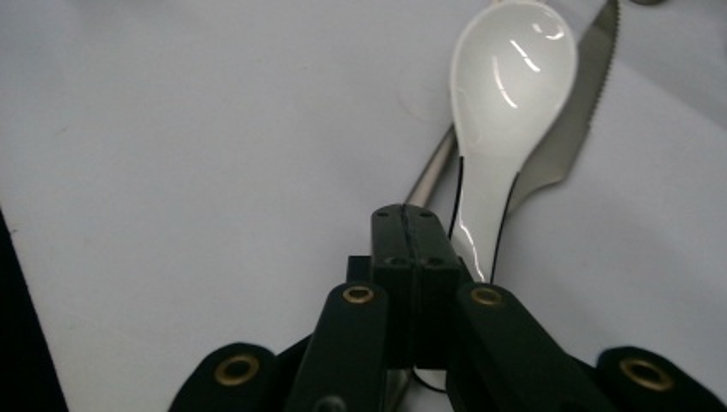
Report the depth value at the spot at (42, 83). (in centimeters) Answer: 17.4 centimeters.
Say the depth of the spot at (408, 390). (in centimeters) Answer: 8.8 centimeters.
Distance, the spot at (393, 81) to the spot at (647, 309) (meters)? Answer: 0.118 meters.
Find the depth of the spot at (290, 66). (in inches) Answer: 6.4 inches.
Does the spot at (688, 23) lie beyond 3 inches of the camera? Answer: Yep.
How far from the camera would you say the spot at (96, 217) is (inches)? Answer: 5.5 inches.
